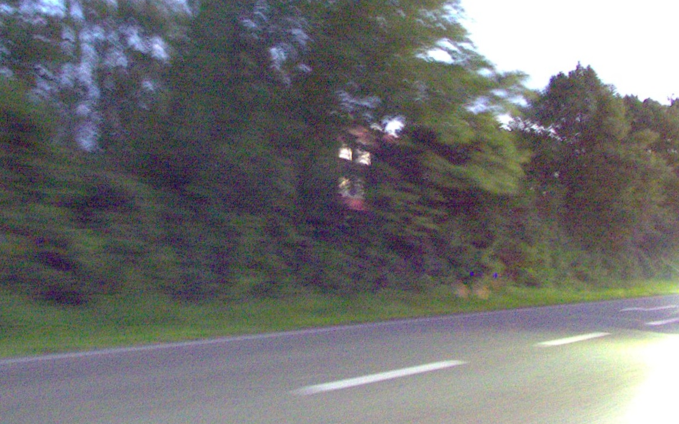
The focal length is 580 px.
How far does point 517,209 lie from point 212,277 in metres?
20.4

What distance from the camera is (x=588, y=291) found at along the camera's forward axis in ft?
94.6

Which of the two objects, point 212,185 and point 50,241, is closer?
point 50,241

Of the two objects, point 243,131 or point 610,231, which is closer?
point 243,131

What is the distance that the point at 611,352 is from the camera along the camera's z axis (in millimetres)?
9954

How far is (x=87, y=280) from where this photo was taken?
1233 cm

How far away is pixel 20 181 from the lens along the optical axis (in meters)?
12.4

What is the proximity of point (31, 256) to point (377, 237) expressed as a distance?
12.9m

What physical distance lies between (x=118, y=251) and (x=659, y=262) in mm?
42032

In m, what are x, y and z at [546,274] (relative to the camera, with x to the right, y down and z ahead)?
(10.51, 3.16, 31.43)

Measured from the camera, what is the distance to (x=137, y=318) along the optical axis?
11.4m

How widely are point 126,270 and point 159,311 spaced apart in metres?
1.61

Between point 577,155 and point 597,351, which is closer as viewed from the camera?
point 597,351

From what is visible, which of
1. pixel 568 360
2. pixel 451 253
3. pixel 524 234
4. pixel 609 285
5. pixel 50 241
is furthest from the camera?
pixel 609 285

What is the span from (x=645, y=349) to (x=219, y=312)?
839 cm

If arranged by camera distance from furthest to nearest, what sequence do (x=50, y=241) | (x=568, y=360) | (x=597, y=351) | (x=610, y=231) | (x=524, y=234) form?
(x=610, y=231) > (x=524, y=234) > (x=50, y=241) > (x=597, y=351) > (x=568, y=360)

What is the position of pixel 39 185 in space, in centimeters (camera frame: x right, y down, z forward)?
(-685, -60, 1256)

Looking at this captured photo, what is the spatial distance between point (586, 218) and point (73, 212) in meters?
31.3

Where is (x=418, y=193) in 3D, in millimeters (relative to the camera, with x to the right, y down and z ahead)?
(3122, -686, 24239)

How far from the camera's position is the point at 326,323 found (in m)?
12.5

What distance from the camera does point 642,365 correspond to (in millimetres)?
8714

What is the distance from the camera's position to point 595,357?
9.39 m

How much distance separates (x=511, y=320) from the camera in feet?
48.4
